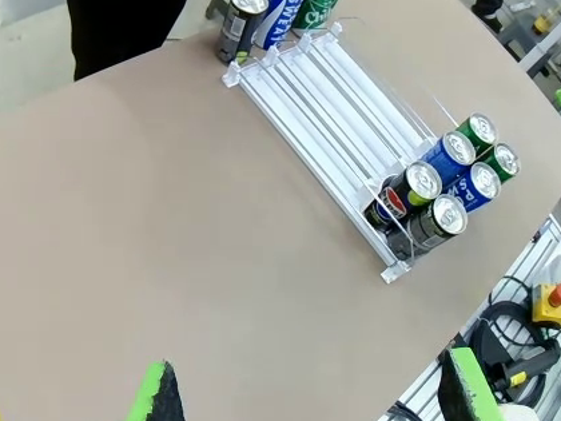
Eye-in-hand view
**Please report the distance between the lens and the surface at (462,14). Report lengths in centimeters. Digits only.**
102.8

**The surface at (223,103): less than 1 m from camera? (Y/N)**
Y.

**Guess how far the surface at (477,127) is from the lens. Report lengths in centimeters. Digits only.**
63.1

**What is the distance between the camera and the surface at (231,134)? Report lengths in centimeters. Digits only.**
66.0

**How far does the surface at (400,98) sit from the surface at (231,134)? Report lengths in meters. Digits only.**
0.322

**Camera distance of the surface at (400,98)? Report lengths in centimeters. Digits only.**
80.6

